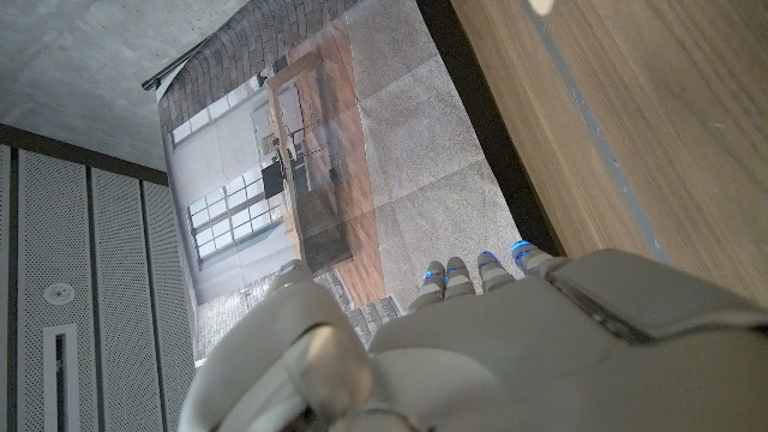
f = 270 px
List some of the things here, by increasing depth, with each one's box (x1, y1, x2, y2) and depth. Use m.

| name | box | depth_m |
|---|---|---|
| grey perforated panel | [91, 169, 162, 431] | 1.001 |
| grey perforated panel | [144, 182, 194, 431] | 1.175 |

